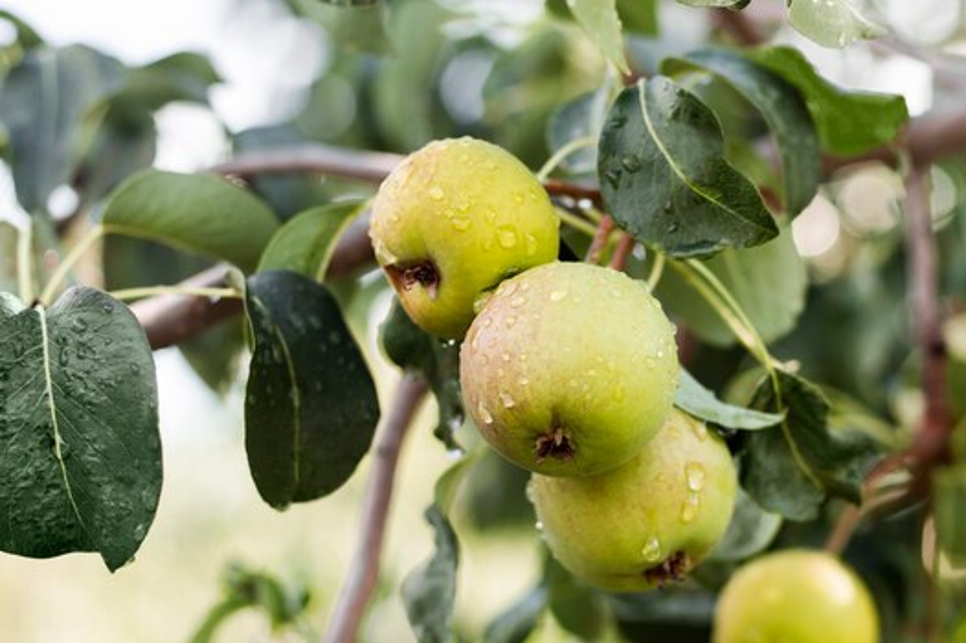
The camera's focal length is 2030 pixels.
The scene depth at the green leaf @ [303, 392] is 558 mm.
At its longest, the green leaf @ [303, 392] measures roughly 62 mm.
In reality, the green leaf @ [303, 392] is 36 mm wide.
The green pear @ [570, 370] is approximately 53 mm in width.
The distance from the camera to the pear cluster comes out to 485 mm.
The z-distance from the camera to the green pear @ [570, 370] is 485 mm.
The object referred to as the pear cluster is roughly 124 mm long.
